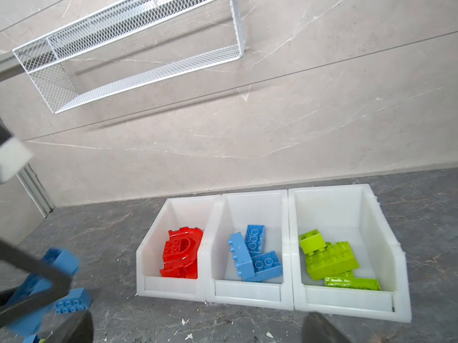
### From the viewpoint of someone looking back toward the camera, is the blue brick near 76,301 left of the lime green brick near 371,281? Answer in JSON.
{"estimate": "no"}

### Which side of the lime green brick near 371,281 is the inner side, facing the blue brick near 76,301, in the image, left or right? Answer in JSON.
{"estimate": "left"}

